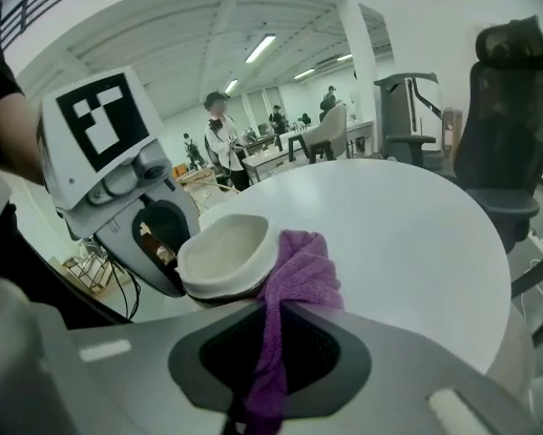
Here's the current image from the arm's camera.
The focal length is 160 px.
(1) Could you tell me how far apart pixel (295, 184) and pixel (133, 239) really are? Answer in a sentence.
Solution: The real-world distance between pixel (295, 184) and pixel (133, 239) is approximately 33.0cm.
(2) How much more distant than pixel (133, 239) is pixel (358, 223)? Answer in a sentence.
Solution: Pixel (358, 223) sits deeper in the scene than pixel (133, 239), by 10.0cm.
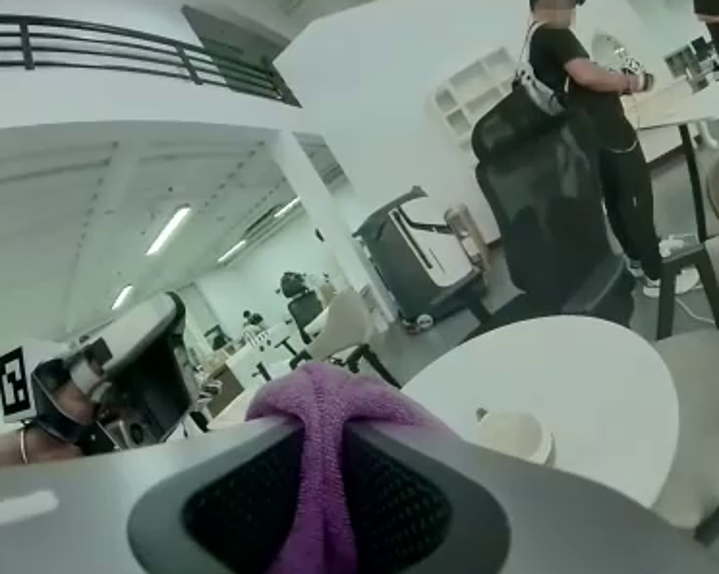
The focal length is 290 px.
(3) Could you tell me how far apart pixel (468, 290) and pixel (387, 60) really are? Answer in a sentence.
Solution: The real-world distance between pixel (468, 290) and pixel (387, 60) is approximately 315.8cm.
(4) How much more distant than pixel (178, 124) is pixel (387, 60)? Answer in a sentence.
Solution: Pixel (387, 60) sits deeper in the scene than pixel (178, 124), by 115.0cm.
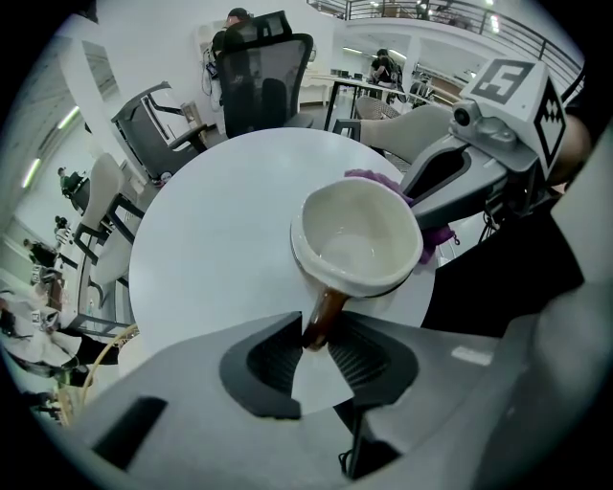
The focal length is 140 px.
(5) Could you tell me how far apart the round white table at (211, 221) and pixel (316, 143) really are? Answer in a sentence.
Solution: The real-world distance between the round white table at (211, 221) and pixel (316, 143) is approximately 26.8cm.
(6) How much more distant than pixel (277, 292) is pixel (214, 132)? Answer in a sentence.
Solution: Pixel (214, 132) sits deeper in the scene than pixel (277, 292), by 172.9cm.
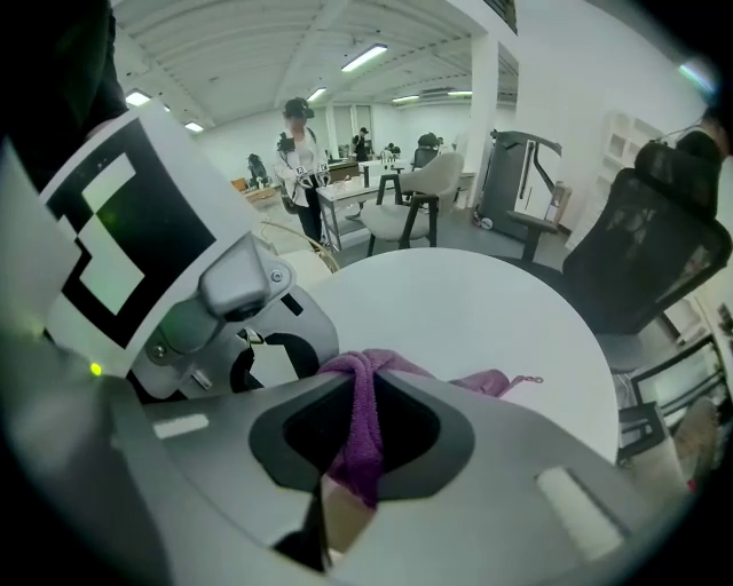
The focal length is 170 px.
(7) Could you tell me how far apart pixel (363, 293) and pixel (369, 179) really are? Answer in a sentence.
Solution: The real-world distance between pixel (363, 293) and pixel (369, 179) is approximately 137.6cm.
(8) How much more distant than pixel (283, 375) is pixel (369, 179)? Answer in a sentence.
Solution: Pixel (369, 179) sits deeper in the scene than pixel (283, 375), by 112.4cm.
